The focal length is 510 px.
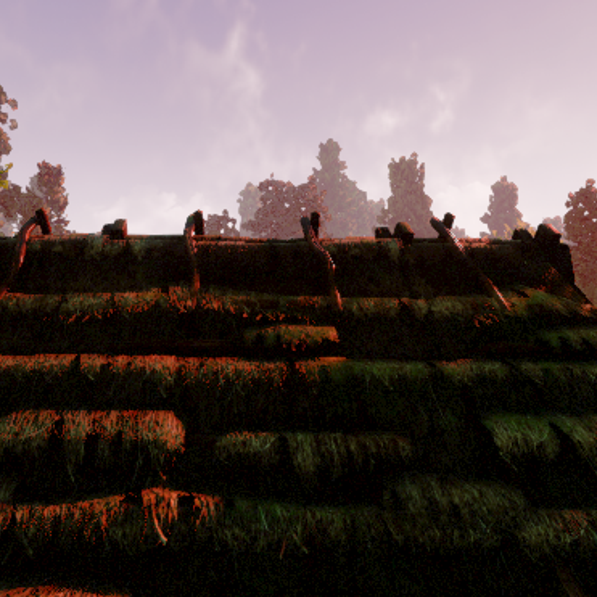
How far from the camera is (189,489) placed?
4227 mm

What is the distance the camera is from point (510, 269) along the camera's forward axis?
731 centimetres

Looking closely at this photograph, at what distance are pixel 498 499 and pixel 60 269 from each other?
5397mm

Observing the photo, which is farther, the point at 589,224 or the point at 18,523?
the point at 589,224

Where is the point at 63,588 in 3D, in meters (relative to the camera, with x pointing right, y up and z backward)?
(-1.56, -1.88, -3.44)

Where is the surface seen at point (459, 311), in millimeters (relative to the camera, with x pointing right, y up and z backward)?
(1820, -107, -6341)

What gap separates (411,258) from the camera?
716cm

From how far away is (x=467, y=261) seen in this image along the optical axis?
7196 mm

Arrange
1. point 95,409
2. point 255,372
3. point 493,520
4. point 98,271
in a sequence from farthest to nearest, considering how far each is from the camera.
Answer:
1. point 98,271
2. point 255,372
3. point 95,409
4. point 493,520

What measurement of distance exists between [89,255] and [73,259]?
0.27m

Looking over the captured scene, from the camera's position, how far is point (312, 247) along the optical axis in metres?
7.02

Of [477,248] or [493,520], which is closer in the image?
[493,520]

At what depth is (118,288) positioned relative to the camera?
6239 mm

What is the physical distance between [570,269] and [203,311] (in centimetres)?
527

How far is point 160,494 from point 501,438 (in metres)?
2.92

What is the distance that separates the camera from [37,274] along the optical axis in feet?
20.7

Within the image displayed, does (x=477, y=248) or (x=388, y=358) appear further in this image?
(x=477, y=248)

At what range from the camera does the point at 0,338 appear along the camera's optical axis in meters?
5.40

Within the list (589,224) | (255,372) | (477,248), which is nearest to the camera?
(255,372)

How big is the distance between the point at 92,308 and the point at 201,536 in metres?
2.94

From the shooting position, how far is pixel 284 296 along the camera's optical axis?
6.21 meters

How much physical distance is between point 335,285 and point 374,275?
74cm

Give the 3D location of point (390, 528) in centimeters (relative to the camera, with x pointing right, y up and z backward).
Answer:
(64, -166, -414)
